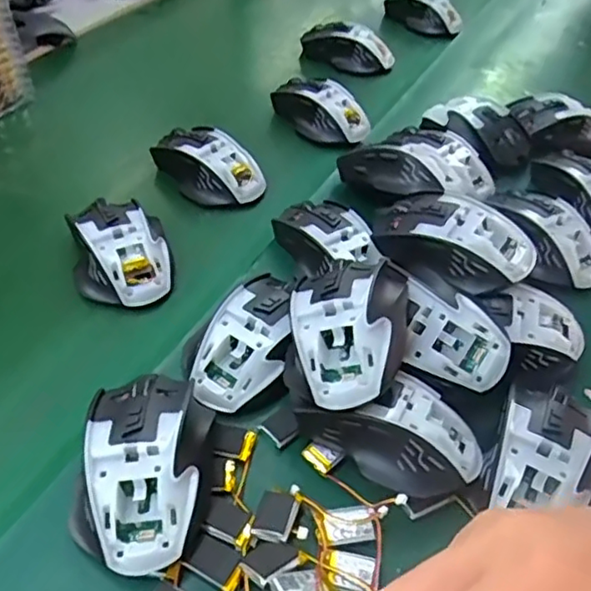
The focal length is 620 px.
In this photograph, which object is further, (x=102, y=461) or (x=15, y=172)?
(x=15, y=172)

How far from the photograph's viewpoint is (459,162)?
565 mm

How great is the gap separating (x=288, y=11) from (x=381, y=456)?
1386 mm

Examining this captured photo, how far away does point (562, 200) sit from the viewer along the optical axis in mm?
530

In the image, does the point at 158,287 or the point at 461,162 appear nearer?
the point at 158,287

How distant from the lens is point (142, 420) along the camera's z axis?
338 millimetres

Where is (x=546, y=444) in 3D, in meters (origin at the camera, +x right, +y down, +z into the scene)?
(0.145, 0.086, 0.358)

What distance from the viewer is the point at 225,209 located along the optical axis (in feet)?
1.83

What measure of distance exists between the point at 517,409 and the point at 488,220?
5.28 inches

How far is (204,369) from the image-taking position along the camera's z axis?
406 mm

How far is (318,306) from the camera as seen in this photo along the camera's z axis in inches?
14.48

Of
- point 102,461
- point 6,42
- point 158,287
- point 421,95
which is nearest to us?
point 102,461

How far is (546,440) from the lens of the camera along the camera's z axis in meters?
0.36

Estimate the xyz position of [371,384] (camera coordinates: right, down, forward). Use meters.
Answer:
(0.042, 0.049, 0.342)

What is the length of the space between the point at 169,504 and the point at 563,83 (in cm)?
73.6

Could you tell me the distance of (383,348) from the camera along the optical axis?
13.75 inches

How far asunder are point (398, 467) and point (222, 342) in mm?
135

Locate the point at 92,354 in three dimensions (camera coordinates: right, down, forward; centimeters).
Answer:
(-14.6, 4.2, 44.4)

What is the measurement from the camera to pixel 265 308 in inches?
16.13

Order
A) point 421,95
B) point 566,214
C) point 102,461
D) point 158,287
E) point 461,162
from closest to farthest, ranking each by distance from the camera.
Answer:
point 102,461
point 158,287
point 566,214
point 461,162
point 421,95

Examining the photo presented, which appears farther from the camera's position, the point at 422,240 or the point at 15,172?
the point at 15,172

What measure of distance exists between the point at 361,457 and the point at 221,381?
0.346 ft

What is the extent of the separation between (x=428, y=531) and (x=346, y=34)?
61.9 centimetres
